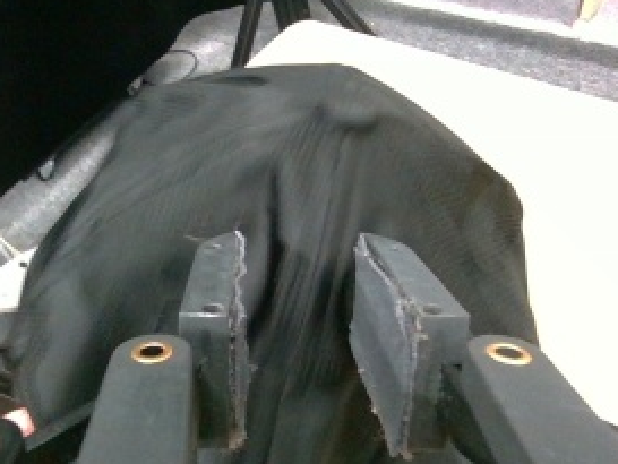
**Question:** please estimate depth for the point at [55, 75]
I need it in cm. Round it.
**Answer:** Roughly 132 centimetres.

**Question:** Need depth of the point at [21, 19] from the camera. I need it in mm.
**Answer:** It's 1178 millimetres away.

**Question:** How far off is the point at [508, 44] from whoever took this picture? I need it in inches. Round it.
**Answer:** 55 inches from the camera.

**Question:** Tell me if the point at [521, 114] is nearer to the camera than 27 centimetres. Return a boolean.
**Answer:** False

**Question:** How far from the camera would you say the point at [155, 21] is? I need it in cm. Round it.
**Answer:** About 152 centimetres.

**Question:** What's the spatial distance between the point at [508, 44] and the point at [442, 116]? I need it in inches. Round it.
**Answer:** Just about 43 inches.

